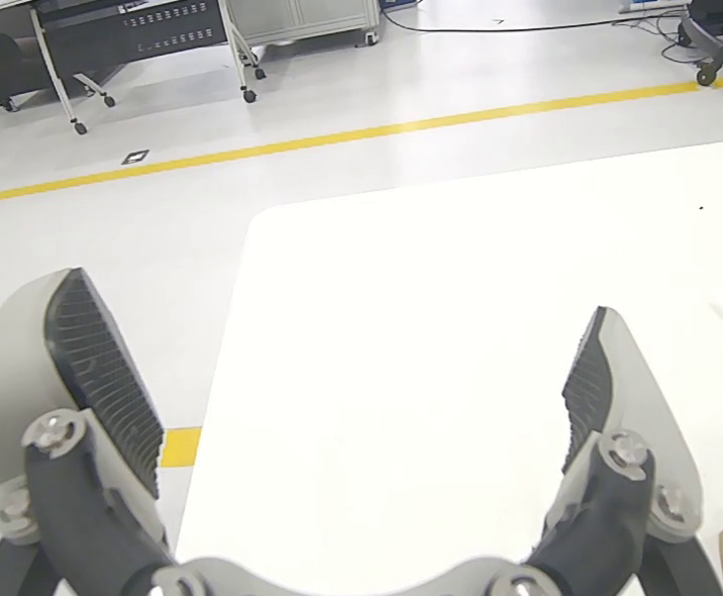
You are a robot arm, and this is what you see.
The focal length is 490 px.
the spot at [599, 51] / the spot at [416, 578] distance (m)	2.72
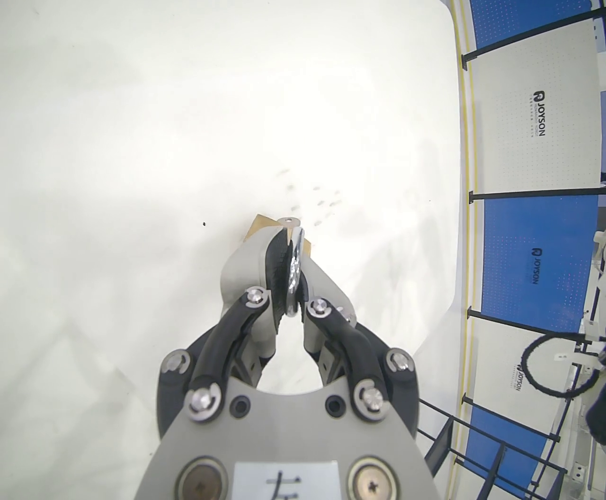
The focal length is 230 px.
the spot at [189, 288] / the spot at [137, 42] distance (m)	0.14
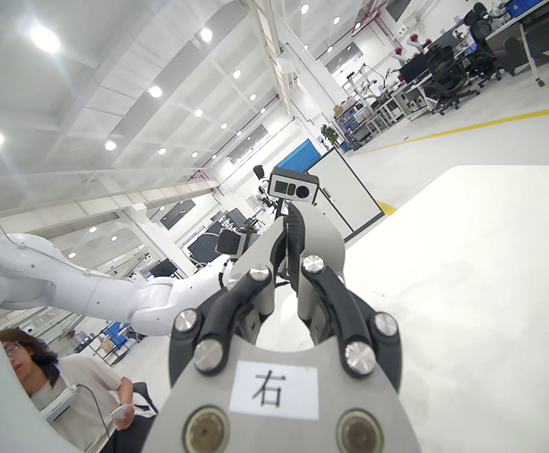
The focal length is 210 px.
the spot at [152, 188] / the spot at [64, 185] distance (m)	2.11
